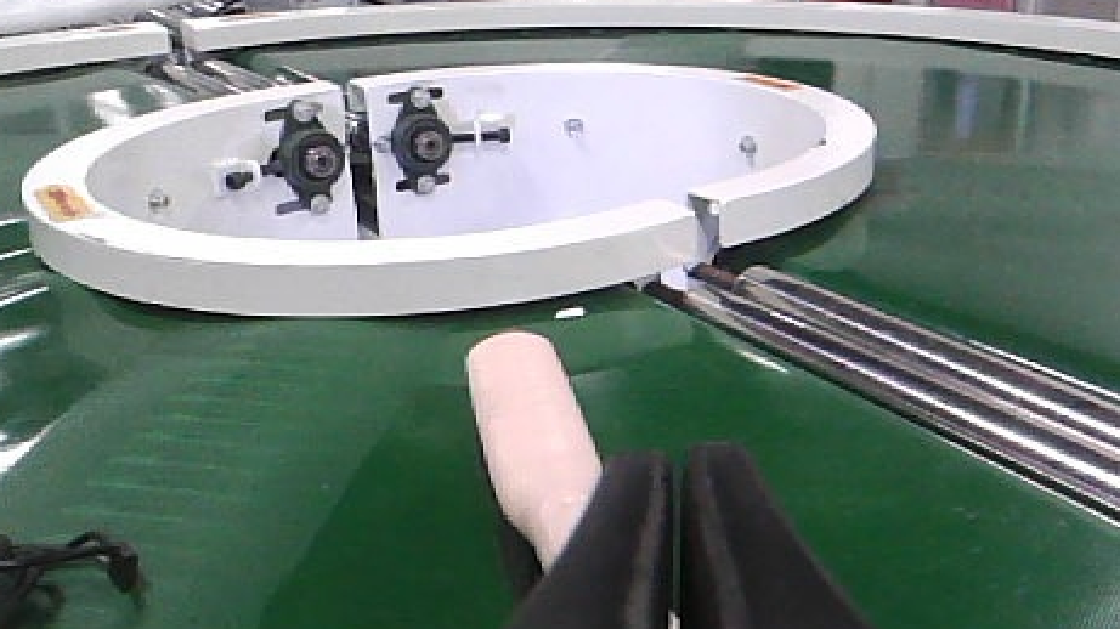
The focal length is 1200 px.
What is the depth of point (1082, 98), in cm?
121.0
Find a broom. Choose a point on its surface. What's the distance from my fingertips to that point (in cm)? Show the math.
Where the fingertips would meet: pixel (670, 534), depth ≈ 12.0 cm
Broom: pixel (528, 406), depth ≈ 45.1 cm
Forward = object depth - fingertip depth = 45.1 - 12.0 = 33.1 cm
Right of the fingertips ≈ -5.3 cm
Down from the fingertips ≈ 3.5 cm
Distance = √(forward² + right² + down²) = √(33.1² + (-5.3)² + 3.5²) = 33.7 cm
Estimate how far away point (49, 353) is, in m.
0.65
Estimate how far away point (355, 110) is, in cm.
114.8
